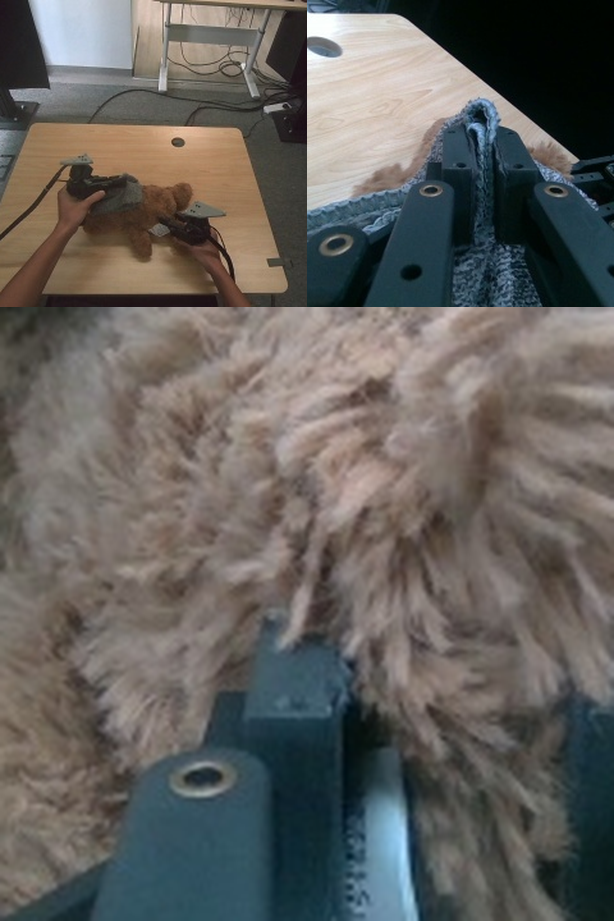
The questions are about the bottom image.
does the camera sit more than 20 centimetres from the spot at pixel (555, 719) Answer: nope
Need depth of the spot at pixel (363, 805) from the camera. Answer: The camera is 8.3 centimetres from the spot at pixel (363, 805).
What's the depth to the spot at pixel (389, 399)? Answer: The depth is 8.7 centimetres.
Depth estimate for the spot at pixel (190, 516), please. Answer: It's about 10.0 centimetres away.
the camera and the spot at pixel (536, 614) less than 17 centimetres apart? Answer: yep
